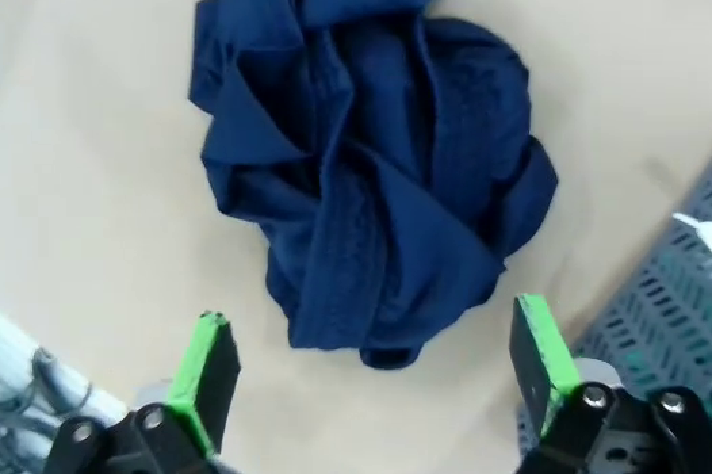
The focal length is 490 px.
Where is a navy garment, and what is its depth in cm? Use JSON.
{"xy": [371, 141], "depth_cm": 20.8}
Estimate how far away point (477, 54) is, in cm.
23.5
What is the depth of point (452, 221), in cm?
21.4
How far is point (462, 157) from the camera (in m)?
0.22
